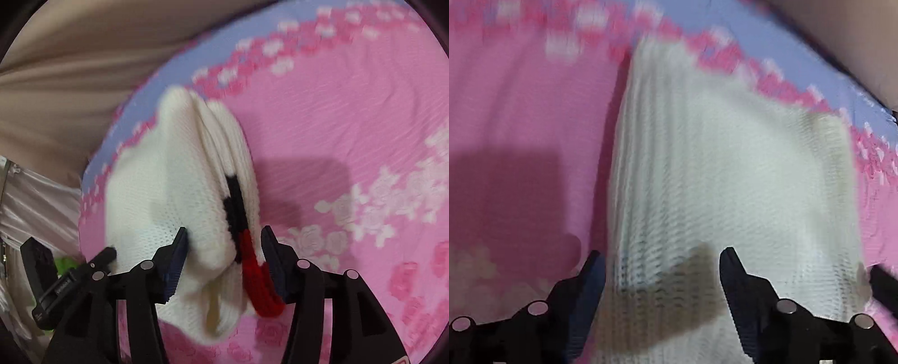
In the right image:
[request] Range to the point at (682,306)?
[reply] Close to 13.7 centimetres.
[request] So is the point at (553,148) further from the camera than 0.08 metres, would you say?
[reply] yes
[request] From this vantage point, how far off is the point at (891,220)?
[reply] The camera is 38.7 centimetres from the point at (891,220).
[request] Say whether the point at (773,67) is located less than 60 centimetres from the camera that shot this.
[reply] yes
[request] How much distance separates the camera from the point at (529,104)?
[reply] Estimated at 17.3 centimetres.
